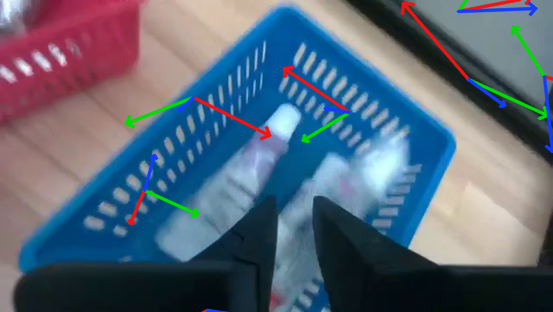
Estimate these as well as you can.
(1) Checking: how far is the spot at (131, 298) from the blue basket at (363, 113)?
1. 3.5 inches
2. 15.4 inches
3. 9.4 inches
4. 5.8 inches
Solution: 4
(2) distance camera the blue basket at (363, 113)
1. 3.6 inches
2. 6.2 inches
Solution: 2
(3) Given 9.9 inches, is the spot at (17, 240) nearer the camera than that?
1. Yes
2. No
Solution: 1
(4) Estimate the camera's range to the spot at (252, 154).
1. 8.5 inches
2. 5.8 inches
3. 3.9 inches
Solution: 2
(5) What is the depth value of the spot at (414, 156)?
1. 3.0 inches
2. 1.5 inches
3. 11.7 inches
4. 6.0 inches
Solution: 4
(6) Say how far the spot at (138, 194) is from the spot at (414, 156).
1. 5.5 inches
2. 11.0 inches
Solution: 1
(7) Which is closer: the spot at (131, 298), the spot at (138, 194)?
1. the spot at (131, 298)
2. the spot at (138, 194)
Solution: 1
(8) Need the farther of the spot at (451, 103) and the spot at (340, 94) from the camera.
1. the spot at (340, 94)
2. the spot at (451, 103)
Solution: 2
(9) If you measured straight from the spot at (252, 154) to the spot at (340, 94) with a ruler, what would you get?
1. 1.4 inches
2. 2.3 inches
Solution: 2
